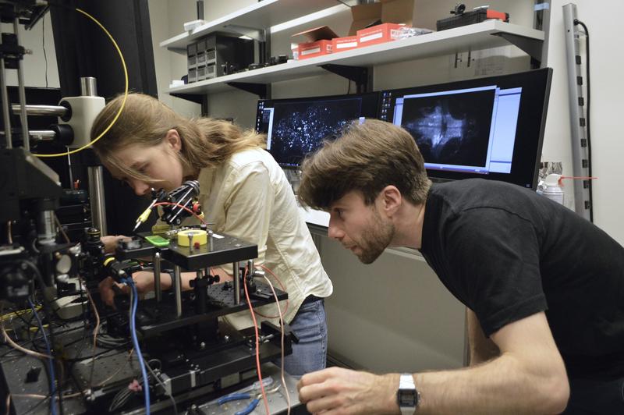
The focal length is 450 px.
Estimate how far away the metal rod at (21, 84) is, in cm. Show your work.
Opposite edges: (15, 18), (26, 151)
Actual span ≈ 23.7 cm
Span in pixels = √((26 - 15)² + (151 - 18)²) = 133 px
Distance from the camera = focal length × actual span / span in pixels = 450 × 23.7 / 133 = 80.2 cm
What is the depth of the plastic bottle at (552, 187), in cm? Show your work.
Opposite edges: (557, 173), (557, 202)
Actual span ≈ 9.6 cm
Span in pixels = 202 - 173 = 29 px
Distance from the camera = focal length × actual span / span in pixels = 450 × 9.6 / 29 = 149.0 cm
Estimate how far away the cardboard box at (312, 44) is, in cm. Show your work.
Opposite edges: (291, 47), (338, 36)
Actual span ≈ 23.2 cm
Span in pixels = √((338 - 291)² + (47 - 36)²) = 48 px
Distance from the camera = focal length × actual span / span in pixels = 450 × 23.2 / 48 = 217.5 cm
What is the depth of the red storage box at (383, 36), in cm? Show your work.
Opposite edges: (356, 36), (405, 26)
Actual span ≈ 20.4 cm
Span in pixels = √((405 - 356)² + (36 - 26)²) = 50 px
Distance from the camera = focal length × actual span / span in pixels = 450 × 20.4 / 50 = 183.6 cm
